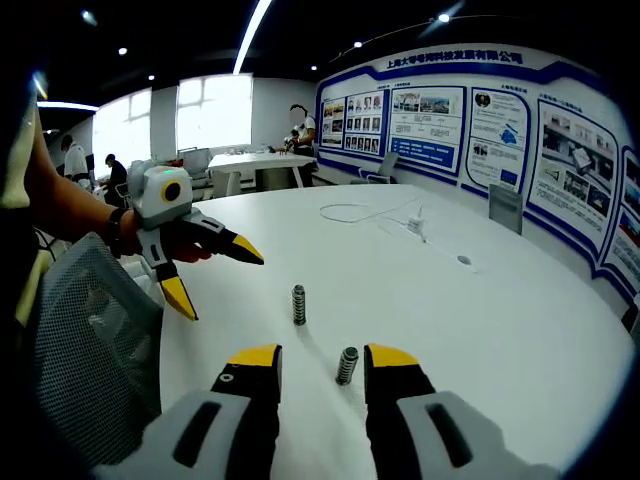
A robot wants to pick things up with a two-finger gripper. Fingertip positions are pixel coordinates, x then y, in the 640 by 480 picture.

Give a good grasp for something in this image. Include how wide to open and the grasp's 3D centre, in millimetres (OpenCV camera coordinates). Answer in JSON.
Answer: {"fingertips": [[291, 320], [306, 295]], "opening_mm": 48, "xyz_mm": [-29, 72, 249]}

